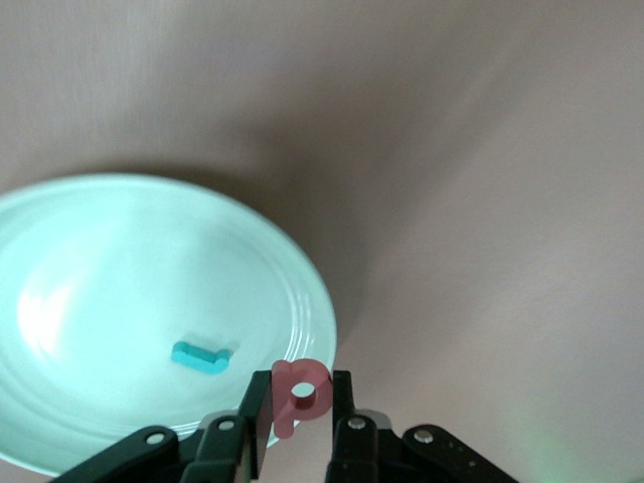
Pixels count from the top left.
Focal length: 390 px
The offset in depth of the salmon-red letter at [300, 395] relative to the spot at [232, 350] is -0.074 metres.
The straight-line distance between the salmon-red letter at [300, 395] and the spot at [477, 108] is 0.165 metres.
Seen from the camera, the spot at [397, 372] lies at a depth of 0.272 metres.
